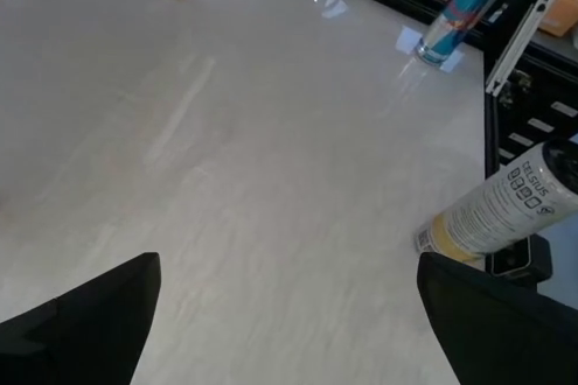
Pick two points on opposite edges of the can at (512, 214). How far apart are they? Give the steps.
Actual size ≈ 5.6 cm
Edge pixels: (494, 175), (524, 237)
Size in pixels = √((524 - 494)² + (237 - 175)²) = 69 px
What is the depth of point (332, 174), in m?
0.42
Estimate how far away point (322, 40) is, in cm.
53.8
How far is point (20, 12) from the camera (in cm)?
42.2
